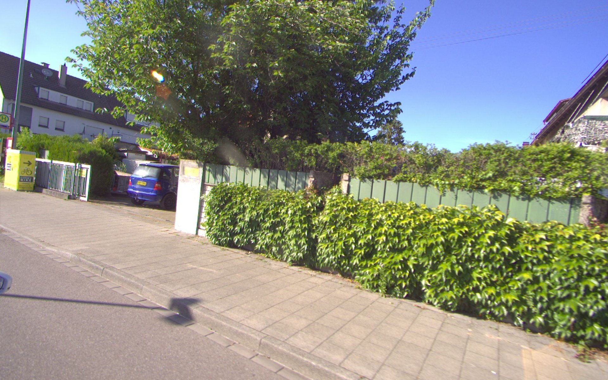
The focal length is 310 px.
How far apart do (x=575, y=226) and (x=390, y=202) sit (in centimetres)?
225

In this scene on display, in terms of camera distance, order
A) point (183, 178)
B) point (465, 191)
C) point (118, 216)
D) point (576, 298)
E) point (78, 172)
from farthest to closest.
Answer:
point (78, 172), point (118, 216), point (183, 178), point (465, 191), point (576, 298)

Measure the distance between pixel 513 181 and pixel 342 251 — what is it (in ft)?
8.42

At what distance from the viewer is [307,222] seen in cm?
550

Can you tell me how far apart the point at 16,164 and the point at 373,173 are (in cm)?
1403

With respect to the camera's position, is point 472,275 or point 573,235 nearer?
point 573,235

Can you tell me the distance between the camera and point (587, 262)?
3.48m

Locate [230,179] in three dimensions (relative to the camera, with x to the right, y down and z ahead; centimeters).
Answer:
(-166, -42, 688)

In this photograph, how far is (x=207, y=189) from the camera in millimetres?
7260

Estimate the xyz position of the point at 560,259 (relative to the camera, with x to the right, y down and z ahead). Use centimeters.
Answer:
(300, 68, 366)

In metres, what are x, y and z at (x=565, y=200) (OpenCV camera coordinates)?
(3.24, 0.02, 3.89)

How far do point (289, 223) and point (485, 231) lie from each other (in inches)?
121

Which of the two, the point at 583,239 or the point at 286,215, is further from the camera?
the point at 286,215

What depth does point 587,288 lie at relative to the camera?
3.48 meters

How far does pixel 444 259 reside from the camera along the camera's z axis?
431cm

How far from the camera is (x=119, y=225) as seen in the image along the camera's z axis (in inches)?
306

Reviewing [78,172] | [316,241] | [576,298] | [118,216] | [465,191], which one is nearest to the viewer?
[576,298]

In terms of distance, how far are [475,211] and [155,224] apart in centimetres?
740

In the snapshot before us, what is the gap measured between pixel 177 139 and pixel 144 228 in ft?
8.29

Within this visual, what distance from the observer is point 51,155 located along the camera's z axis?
1279 centimetres

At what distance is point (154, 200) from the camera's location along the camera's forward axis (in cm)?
1079

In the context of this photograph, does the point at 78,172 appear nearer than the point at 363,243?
No

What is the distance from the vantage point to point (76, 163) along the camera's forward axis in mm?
11601
